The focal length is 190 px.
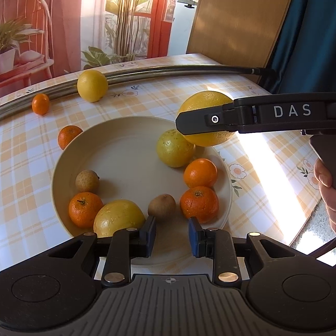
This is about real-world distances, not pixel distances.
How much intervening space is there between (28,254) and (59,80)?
39.9cm

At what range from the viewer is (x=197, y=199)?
0.180 meters

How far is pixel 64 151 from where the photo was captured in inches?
7.88

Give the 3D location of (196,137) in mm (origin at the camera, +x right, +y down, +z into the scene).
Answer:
(23, -26, 162)

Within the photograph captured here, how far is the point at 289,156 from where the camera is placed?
305 millimetres

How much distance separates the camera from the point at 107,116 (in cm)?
29.8

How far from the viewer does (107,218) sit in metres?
0.141

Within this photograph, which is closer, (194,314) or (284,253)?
(194,314)

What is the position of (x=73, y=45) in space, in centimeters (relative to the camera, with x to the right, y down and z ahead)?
(-36.0, -46.8, 56.3)

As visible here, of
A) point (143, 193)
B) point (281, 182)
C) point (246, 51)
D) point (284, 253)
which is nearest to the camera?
point (284, 253)

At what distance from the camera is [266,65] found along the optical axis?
599 millimetres

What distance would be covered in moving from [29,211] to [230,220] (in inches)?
9.16

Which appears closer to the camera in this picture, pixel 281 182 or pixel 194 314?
pixel 194 314

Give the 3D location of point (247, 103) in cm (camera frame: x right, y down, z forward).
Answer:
(4.3, -3.5, 9.5)

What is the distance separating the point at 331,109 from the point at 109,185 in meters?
0.210

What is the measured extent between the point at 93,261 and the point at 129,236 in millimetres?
23

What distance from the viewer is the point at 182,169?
0.785 ft

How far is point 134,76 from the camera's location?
0.379 m

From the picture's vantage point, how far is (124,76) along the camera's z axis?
365 millimetres

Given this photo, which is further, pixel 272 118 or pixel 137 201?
pixel 137 201

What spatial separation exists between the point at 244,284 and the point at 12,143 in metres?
0.335

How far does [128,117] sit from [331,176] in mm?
245

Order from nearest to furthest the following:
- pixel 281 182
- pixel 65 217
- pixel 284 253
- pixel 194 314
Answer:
pixel 194 314 < pixel 284 253 < pixel 65 217 < pixel 281 182
